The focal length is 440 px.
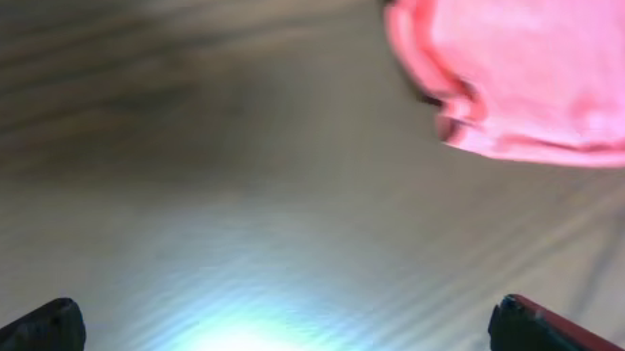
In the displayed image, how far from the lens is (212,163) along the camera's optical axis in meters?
0.200

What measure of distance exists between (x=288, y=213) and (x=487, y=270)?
0.378 ft

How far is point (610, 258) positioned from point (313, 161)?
192mm

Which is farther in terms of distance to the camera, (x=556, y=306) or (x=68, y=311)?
(x=556, y=306)

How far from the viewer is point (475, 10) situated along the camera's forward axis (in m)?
0.250

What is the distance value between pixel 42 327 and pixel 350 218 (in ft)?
0.515

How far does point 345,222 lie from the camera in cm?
21.9

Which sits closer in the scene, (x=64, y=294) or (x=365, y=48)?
(x=64, y=294)

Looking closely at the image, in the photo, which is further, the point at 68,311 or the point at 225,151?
the point at 225,151

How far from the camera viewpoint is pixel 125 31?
0.628 feet

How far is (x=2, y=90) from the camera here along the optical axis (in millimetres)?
174

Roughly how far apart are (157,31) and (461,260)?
191 millimetres

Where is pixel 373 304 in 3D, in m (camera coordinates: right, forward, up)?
(0.030, 0.221, -0.063)

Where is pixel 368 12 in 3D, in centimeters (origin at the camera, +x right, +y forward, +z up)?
(2.9, 23.1, 8.5)

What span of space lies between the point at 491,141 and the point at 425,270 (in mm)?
78

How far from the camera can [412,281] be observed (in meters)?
0.228

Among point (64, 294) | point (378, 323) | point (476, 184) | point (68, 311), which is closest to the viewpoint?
point (68, 311)

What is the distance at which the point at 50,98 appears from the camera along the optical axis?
0.180 m

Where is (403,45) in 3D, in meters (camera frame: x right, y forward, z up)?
(0.048, 0.234, 0.069)

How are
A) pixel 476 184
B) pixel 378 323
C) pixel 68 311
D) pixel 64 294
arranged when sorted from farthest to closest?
pixel 476 184, pixel 378 323, pixel 64 294, pixel 68 311

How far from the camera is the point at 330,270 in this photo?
0.705ft

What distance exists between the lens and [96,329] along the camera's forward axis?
18.1 centimetres

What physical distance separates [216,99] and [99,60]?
5.3 cm
